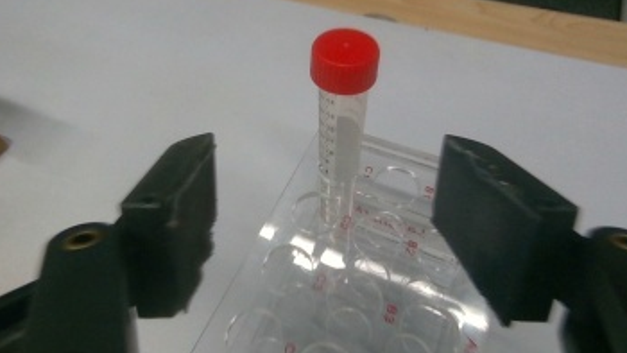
[request] Does a 0.008 metres opening suffice to grasp the red cap located at 344,49 across its width? Return JSON.
[reply] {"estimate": false}
[request] Find the distance between the red cap located at 344,49 and the camera. Report lengths in metres. Return JSON.
[reply] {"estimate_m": 0.116}
